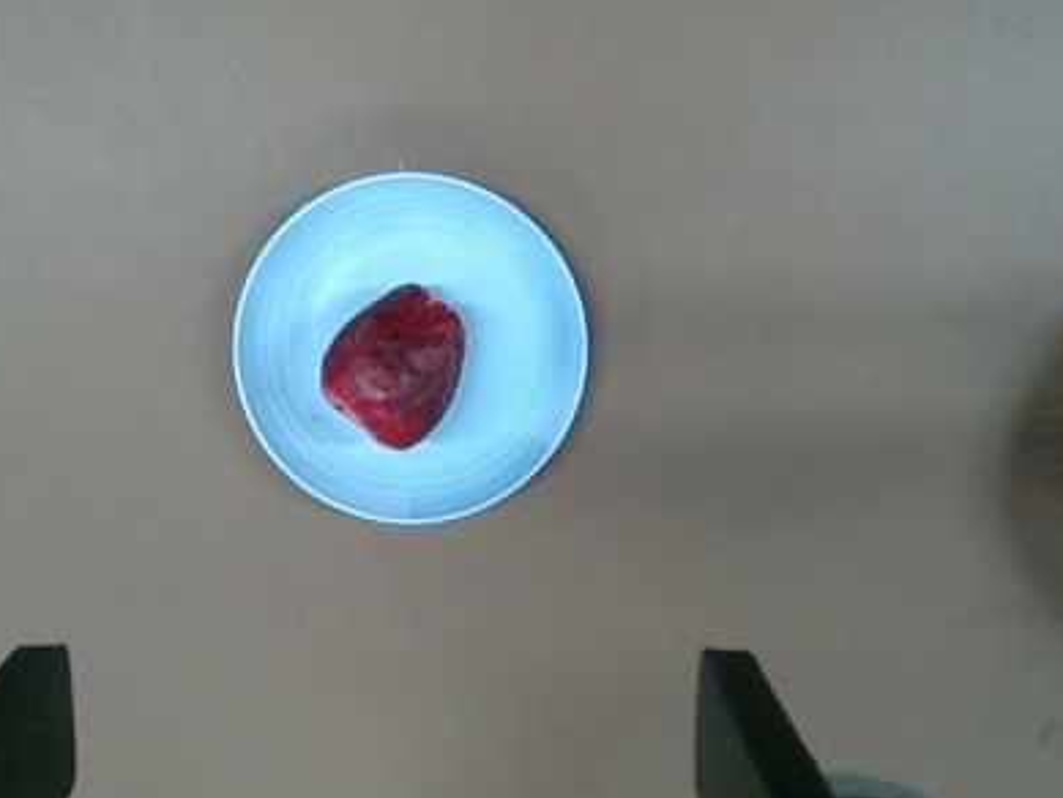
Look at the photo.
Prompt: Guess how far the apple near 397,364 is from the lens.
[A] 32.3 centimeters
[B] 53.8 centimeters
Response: [B]

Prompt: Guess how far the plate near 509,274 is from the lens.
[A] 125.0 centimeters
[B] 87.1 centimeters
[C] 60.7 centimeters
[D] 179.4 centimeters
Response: [C]

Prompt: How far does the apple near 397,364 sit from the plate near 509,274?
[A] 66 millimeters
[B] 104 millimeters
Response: [B]

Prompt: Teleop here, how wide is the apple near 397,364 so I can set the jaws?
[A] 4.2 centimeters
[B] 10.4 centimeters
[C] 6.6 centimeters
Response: [C]

